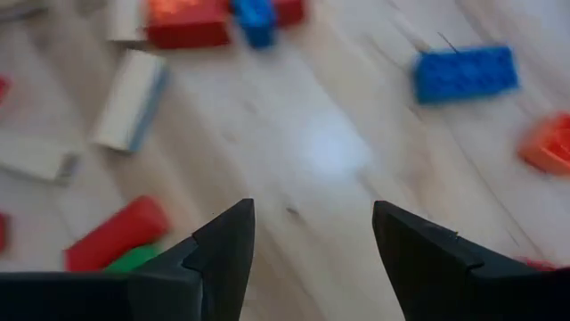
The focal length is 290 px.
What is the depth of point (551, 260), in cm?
19.6
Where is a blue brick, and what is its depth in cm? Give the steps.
Position in the image: (469, 74)
Edges: (462, 50), (468, 98)
Apparent size = sqrt((468 - 462)^2 + (98 - 50)^2) = 48 px
Real size: about 3.3 cm
Distance from the camera = focal length * real size / apparent size = 290 * 3.3 / 48 = 19.9 cm
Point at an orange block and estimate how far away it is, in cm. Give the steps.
Position in the image: (545, 146)
Edges: (544, 120), (544, 170)
Apparent size = 170 - 120 = 50 px
Real size: about 3.6 cm
Distance from the camera = focal length * real size / apparent size = 290 * 3.6 / 50 = 20.9 cm
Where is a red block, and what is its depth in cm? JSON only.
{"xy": [137, 226], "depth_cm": 18.8}
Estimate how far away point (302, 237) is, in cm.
20.7
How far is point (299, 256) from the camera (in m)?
0.205
